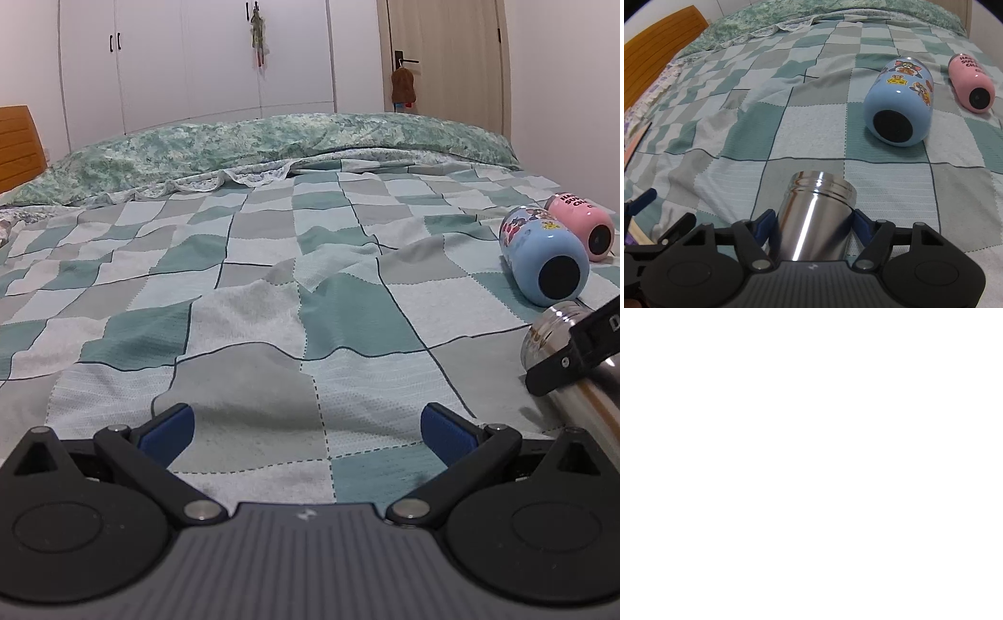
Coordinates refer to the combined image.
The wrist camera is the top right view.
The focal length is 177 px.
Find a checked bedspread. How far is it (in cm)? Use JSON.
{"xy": [804, 123], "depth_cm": 24.9}
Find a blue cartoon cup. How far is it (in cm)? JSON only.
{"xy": [899, 102], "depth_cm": 14.8}
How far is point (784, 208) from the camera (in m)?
0.12
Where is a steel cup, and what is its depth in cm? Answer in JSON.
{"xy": [814, 220], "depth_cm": 11.1}
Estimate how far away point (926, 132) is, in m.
0.16
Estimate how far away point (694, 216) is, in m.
0.15
